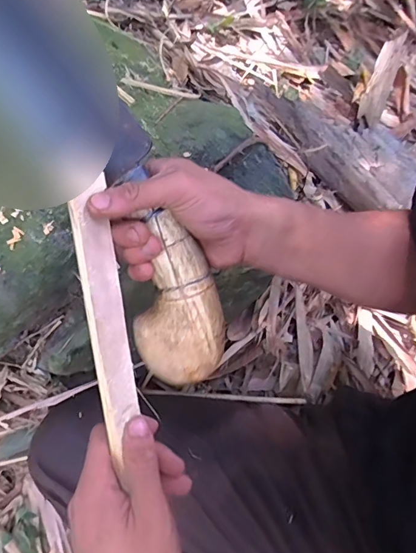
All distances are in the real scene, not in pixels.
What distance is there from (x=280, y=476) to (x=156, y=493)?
0.837 feet

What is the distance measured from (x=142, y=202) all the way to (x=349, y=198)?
1.431ft

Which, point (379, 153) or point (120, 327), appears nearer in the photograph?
point (120, 327)

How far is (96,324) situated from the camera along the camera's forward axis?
0.892 ft

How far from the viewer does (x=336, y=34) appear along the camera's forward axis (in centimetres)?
67.6

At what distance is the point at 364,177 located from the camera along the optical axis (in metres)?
0.597

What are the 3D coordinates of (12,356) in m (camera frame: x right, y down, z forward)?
(-0.254, 0.103, 0.525)

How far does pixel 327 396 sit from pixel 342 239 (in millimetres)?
378

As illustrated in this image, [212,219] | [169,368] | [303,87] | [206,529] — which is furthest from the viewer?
[303,87]

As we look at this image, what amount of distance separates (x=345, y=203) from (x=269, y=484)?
387mm

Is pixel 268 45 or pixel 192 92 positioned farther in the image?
pixel 268 45

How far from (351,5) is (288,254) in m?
0.591

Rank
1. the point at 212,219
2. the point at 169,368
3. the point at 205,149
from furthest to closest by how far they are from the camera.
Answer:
the point at 205,149 → the point at 169,368 → the point at 212,219

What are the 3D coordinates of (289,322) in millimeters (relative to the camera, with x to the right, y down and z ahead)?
(115, 63, 612)

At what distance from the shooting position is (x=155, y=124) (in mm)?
415

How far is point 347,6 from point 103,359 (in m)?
0.723

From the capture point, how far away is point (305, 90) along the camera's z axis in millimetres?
647

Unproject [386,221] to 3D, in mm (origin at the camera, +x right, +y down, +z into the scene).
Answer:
(154, -50, 369)

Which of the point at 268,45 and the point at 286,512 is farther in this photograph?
the point at 268,45

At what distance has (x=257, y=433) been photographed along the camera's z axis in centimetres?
51.1

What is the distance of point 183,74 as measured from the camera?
19.86 inches

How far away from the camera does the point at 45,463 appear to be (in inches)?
18.83

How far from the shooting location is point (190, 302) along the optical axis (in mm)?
306
